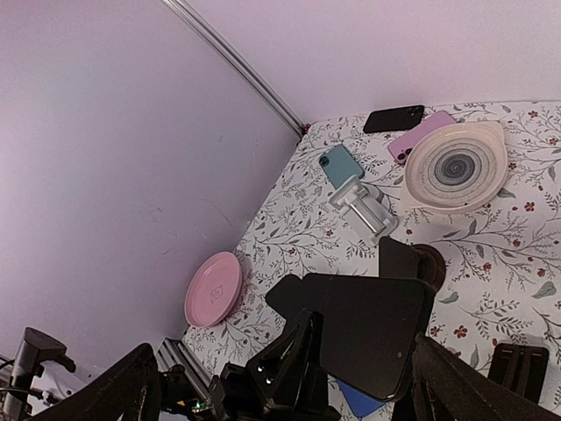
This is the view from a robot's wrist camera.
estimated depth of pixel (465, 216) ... 15.4 inches
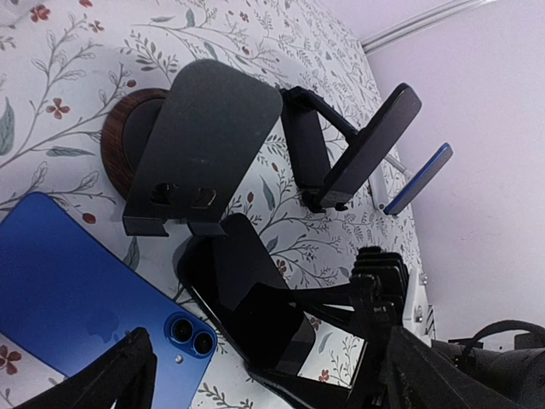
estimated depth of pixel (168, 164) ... 5.7 inches
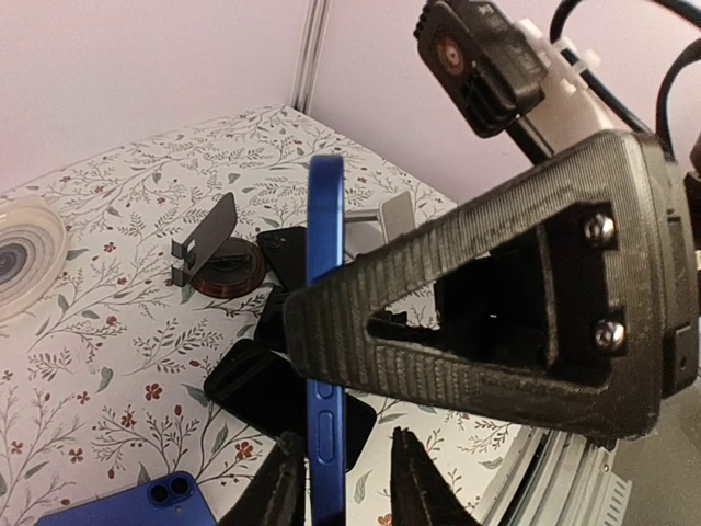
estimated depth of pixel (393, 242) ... 2.8 inches
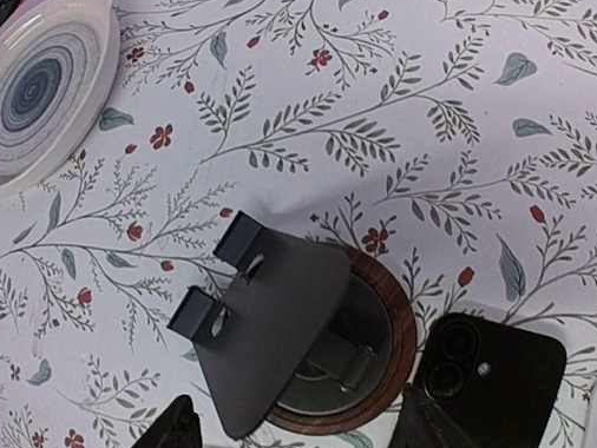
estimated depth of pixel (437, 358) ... 6.6 inches
